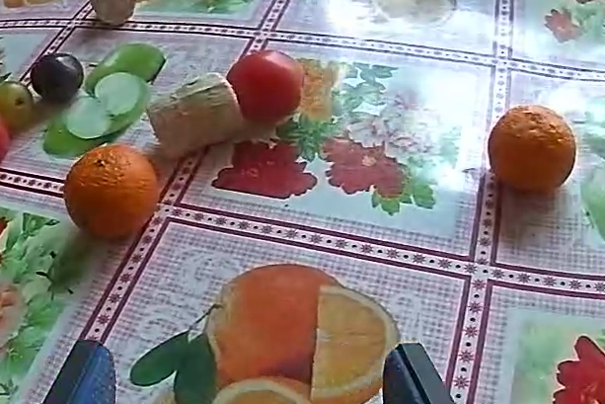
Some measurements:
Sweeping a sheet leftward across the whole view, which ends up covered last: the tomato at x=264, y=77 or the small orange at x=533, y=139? The tomato.
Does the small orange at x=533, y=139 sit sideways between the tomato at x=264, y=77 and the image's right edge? Yes.
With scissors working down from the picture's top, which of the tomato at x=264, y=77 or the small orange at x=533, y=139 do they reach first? The tomato.
